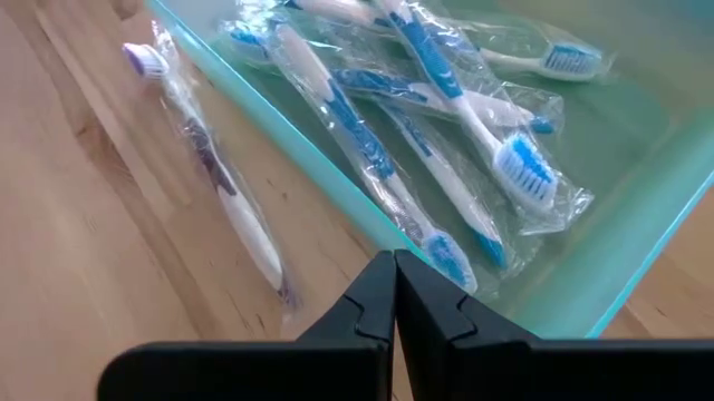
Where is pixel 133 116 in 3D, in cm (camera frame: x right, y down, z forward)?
(-13.7, -4.9, 21.2)

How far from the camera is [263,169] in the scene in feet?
0.625

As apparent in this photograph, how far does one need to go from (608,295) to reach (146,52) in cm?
27.2

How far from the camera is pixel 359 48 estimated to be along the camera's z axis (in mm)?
208

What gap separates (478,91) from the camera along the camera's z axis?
0.185 meters

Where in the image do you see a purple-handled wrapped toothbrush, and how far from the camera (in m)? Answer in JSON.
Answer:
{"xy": [218, 177], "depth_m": 0.187}

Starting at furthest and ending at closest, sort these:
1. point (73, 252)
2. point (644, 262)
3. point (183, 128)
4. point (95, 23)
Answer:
point (95, 23) → point (183, 128) → point (73, 252) → point (644, 262)

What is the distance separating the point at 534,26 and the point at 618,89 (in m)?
0.062

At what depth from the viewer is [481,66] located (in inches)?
7.72

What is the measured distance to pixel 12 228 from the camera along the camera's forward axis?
187 millimetres

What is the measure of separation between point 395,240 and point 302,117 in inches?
3.39

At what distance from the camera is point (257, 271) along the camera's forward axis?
0.169m

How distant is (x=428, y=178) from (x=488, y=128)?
3.8cm

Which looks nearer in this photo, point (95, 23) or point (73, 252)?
point (73, 252)

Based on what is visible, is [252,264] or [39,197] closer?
[252,264]

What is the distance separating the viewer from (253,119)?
20.3cm

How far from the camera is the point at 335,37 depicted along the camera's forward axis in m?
0.211

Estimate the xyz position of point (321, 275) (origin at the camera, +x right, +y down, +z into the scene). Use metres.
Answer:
(-0.020, 0.035, 0.166)
